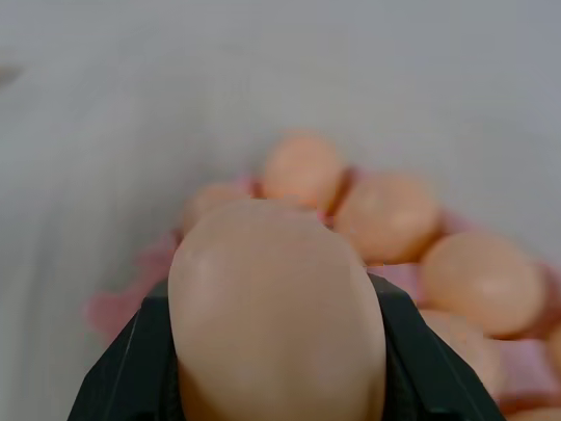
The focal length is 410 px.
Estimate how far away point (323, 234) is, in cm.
7.5
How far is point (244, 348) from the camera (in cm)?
6.4
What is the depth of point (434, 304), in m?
0.15
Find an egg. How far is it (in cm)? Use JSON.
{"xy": [276, 316], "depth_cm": 6.4}
